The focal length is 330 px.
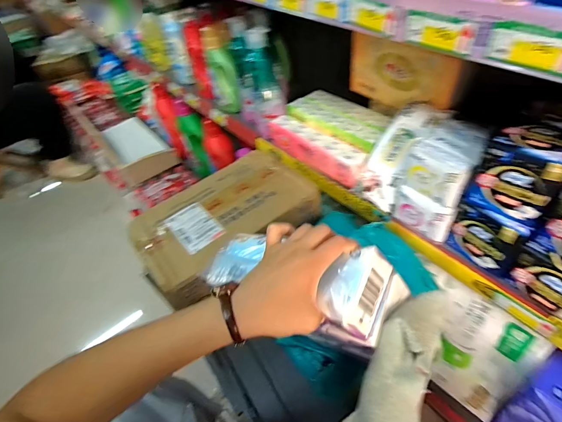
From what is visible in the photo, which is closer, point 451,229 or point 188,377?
point 451,229

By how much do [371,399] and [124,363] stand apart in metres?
0.243

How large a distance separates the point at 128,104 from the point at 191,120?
2.761 ft

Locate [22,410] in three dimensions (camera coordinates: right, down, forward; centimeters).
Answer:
(-22.4, 17.4, 30.4)

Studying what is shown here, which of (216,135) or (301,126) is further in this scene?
(216,135)

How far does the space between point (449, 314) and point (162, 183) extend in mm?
1166

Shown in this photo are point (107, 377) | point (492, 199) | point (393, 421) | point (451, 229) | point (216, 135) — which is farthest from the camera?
point (216, 135)

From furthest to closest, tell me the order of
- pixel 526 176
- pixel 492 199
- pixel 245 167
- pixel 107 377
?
pixel 245 167 > pixel 492 199 > pixel 526 176 > pixel 107 377

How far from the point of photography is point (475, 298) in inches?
24.55

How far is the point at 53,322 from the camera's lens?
153.6 centimetres

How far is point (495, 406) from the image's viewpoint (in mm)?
660

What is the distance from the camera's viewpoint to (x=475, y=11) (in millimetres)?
343

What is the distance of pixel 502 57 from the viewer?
34.4 cm

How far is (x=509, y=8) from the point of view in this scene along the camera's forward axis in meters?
0.318

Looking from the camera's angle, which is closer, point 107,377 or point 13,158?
point 107,377

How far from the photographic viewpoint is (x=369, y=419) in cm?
33.9

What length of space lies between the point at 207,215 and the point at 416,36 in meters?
0.487

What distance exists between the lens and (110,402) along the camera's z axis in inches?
12.02

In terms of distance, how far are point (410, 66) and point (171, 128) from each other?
1.137 meters

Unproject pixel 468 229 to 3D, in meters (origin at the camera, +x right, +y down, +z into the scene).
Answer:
(0.313, 0.030, 0.536)

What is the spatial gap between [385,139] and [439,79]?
15.0cm

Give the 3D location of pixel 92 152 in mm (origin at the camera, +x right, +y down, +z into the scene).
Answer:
(-932, -289, 1720)

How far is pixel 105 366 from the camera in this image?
29.6 cm
